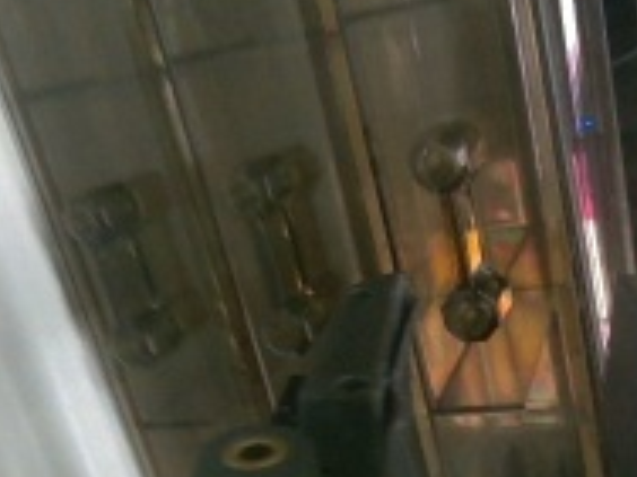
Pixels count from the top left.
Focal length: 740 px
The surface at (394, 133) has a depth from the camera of 103 millimetres.
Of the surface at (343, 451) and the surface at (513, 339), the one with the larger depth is the surface at (513, 339).
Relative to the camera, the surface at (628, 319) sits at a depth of 90 millimetres.
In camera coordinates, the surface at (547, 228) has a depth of 100 millimetres.
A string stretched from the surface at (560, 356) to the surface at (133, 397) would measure 97 millimetres.
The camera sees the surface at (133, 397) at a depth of 165 millimetres.
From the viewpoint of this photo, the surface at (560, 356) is 106 millimetres away.
